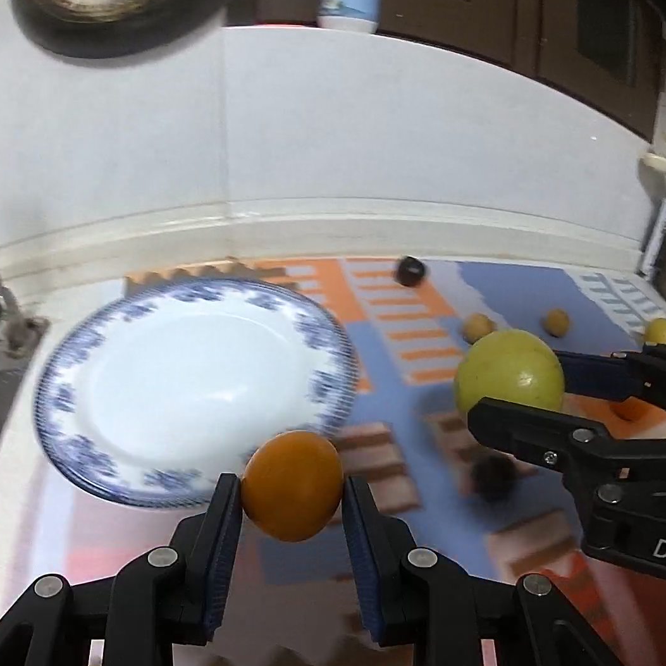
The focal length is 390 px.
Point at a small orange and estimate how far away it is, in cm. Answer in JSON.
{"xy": [290, 489], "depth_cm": 11.1}
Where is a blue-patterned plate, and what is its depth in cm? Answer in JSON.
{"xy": [164, 392], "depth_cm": 24.0}
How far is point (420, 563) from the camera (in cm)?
7.5
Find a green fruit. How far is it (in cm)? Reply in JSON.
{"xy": [511, 366], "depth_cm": 13.4}
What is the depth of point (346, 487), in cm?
11.5
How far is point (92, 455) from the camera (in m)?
0.193
